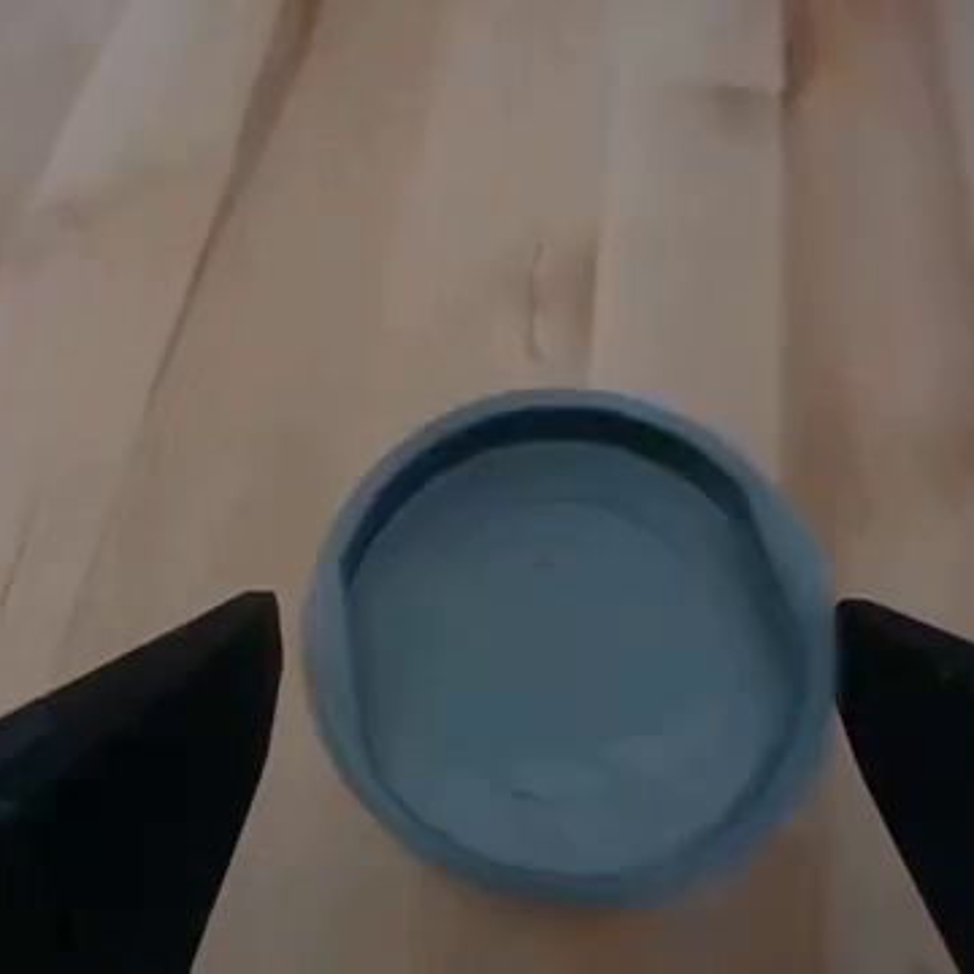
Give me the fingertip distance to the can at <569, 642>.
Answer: Approx. 0.1 centimetres
